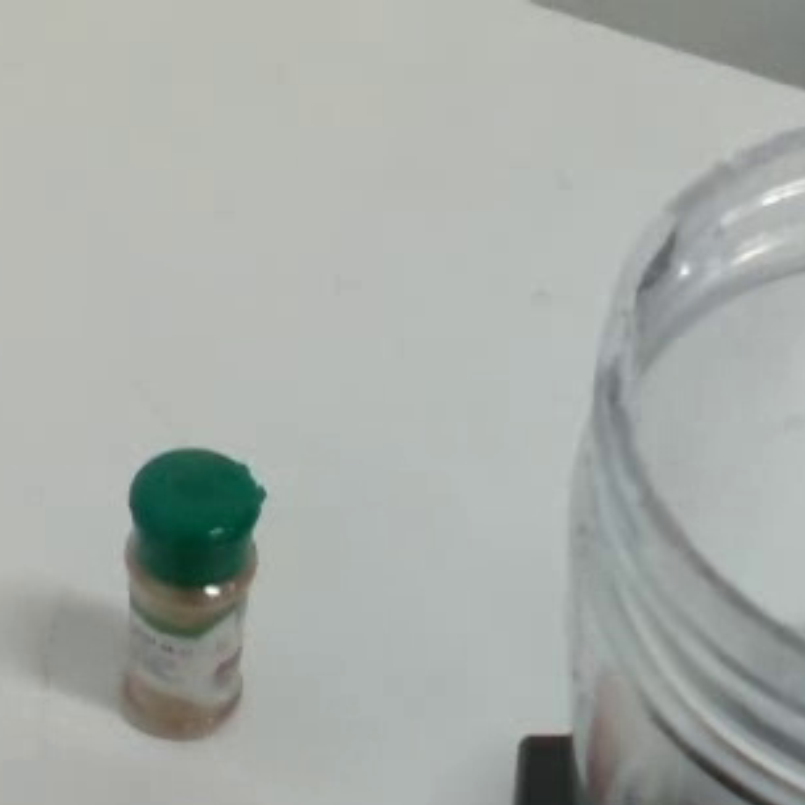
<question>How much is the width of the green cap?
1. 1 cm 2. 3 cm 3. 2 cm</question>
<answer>2. 3 cm</answer>
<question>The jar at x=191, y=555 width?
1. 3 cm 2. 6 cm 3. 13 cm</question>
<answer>1. 3 cm</answer>
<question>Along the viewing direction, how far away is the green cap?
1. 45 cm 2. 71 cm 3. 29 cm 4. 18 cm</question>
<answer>1. 45 cm</answer>
